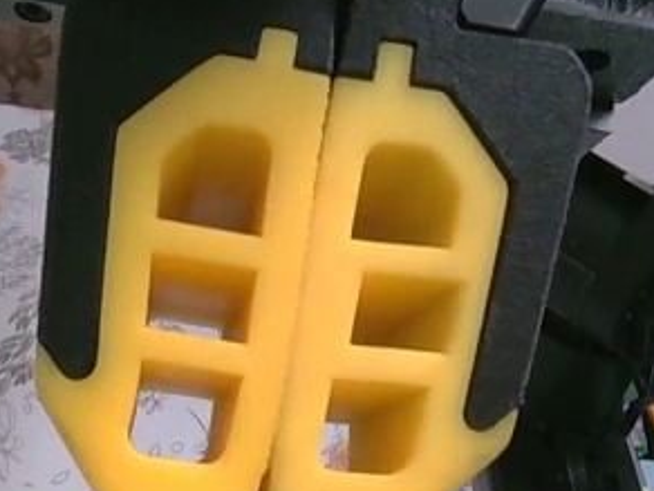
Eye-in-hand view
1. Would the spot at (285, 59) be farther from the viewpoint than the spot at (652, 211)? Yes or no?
No
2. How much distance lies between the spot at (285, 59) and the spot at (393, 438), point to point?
42 millimeters
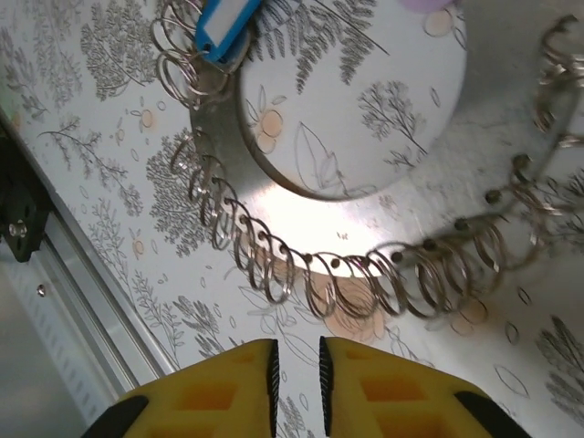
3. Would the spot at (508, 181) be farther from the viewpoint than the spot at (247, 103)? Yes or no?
No
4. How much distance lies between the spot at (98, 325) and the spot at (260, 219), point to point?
173 millimeters
